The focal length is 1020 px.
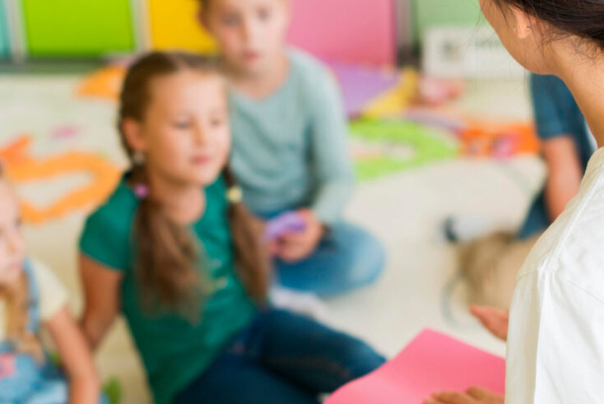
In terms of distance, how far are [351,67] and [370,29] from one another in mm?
123

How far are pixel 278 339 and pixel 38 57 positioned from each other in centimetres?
184

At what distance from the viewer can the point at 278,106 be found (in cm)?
175

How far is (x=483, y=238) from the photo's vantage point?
1.87 meters

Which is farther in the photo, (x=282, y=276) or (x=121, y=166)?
(x=121, y=166)

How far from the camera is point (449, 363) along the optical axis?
1.06m

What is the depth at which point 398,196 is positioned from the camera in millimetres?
2110

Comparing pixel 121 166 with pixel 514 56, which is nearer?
pixel 514 56

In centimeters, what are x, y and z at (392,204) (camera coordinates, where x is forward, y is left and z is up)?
(208, -18, -1)

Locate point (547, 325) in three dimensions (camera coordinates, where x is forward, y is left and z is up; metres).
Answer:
(0.73, -0.18, -0.09)

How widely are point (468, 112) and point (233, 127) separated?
2.98 feet

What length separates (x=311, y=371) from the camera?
1418 mm

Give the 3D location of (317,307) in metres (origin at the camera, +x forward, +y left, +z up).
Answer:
(1.71, -0.03, -0.18)

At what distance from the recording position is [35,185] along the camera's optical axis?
7.23ft

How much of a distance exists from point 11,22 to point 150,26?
1.38ft

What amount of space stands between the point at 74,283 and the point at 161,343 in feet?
1.48

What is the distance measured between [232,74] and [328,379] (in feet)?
2.04

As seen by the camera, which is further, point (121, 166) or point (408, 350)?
point (121, 166)

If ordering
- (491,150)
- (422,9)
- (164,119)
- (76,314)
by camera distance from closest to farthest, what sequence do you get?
(164,119)
(76,314)
(491,150)
(422,9)

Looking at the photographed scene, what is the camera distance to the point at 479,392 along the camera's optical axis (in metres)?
0.95

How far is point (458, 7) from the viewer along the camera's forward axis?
287cm

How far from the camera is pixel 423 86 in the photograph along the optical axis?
258 cm

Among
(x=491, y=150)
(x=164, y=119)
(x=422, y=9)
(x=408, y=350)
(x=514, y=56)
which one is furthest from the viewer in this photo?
(x=422, y=9)
